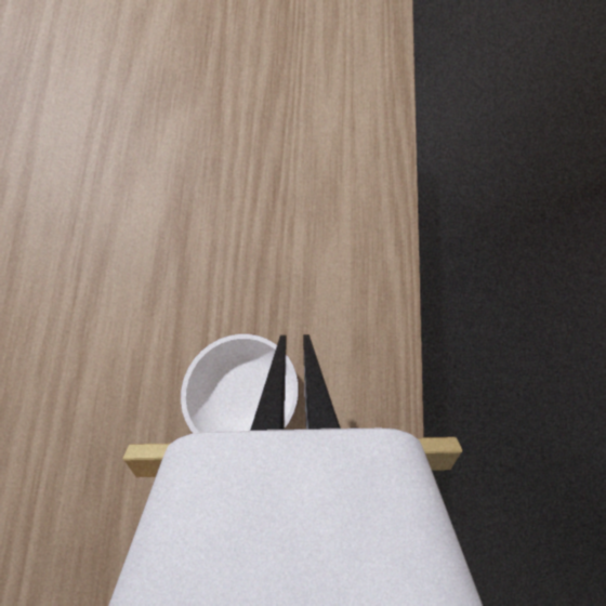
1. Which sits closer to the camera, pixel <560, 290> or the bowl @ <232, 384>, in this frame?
The bowl @ <232, 384>.
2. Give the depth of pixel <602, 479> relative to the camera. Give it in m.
~1.117m.
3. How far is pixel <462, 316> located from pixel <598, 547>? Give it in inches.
~39.5in.
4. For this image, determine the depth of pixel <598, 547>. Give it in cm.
~106.5cm.
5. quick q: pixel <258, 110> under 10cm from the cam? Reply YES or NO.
NO.
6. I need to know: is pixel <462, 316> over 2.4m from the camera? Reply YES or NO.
NO.
